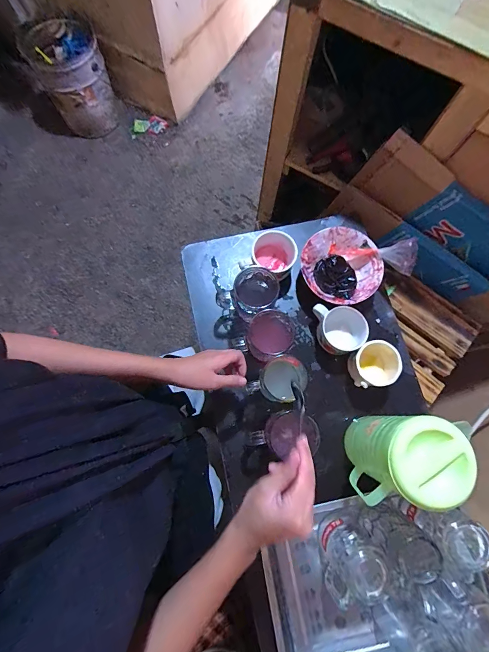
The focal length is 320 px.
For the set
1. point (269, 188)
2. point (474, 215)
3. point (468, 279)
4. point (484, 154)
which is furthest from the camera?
point (269, 188)

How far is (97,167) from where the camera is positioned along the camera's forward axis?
5.269 feet

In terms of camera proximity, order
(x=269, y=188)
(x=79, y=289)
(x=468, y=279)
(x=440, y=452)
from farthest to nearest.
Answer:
(x=79, y=289) > (x=269, y=188) > (x=468, y=279) > (x=440, y=452)

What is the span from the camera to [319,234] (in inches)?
24.66

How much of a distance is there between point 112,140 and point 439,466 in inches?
73.47

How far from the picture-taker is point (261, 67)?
5.296 ft

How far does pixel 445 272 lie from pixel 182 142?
1357 millimetres

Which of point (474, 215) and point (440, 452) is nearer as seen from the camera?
point (440, 452)

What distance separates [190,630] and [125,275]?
1.32m

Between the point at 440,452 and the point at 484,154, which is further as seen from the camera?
the point at 484,154

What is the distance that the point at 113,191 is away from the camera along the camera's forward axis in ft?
5.06

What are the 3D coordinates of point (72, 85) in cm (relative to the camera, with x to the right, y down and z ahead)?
(-73.5, -102.9, 139.0)

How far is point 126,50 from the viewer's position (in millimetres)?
1425

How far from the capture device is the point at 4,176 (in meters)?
1.59

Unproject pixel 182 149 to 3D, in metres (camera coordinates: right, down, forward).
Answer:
(-0.298, -0.846, 1.553)

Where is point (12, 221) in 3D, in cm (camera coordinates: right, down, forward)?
(-108.8, -49.0, 152.3)

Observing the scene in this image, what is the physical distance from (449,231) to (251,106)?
134.1 centimetres

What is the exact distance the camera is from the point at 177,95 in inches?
59.18

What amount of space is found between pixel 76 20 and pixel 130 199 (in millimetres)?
667

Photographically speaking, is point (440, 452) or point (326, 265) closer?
point (440, 452)

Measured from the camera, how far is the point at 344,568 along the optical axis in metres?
0.46

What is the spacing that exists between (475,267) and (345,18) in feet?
1.75

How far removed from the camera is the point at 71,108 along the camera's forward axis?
152.2cm
